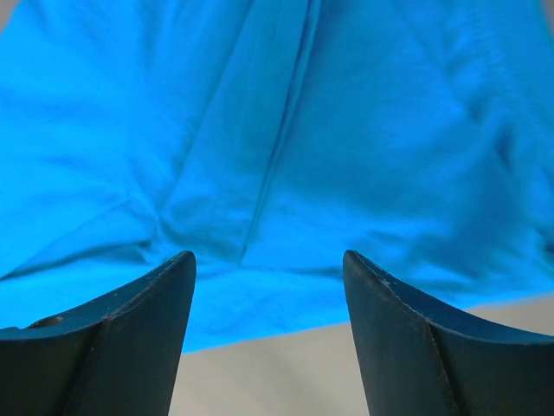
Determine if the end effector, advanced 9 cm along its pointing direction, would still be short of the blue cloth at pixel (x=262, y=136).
no

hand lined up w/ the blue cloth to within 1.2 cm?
no

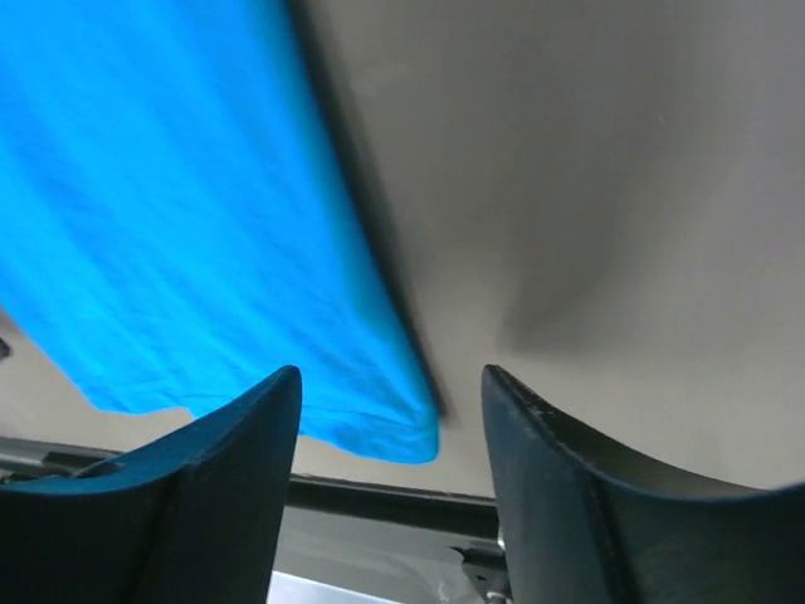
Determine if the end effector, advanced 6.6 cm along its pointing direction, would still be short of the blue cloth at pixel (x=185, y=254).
no

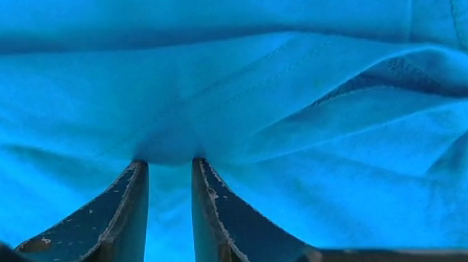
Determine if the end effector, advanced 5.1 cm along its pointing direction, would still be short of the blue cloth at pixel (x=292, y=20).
no

